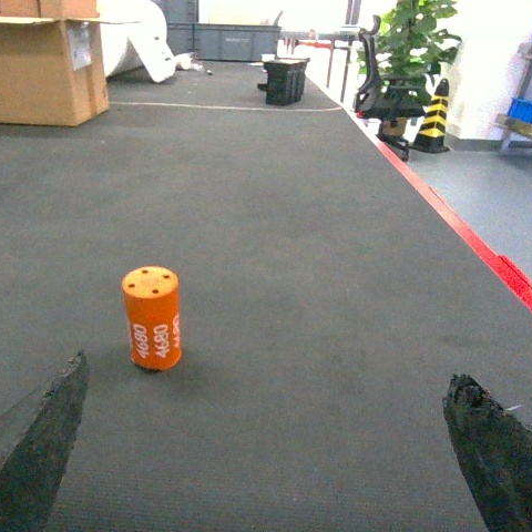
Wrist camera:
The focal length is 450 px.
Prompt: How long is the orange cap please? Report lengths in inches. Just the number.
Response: 3.4

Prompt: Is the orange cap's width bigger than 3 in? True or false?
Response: False.

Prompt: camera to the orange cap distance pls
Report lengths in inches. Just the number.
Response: 13.9

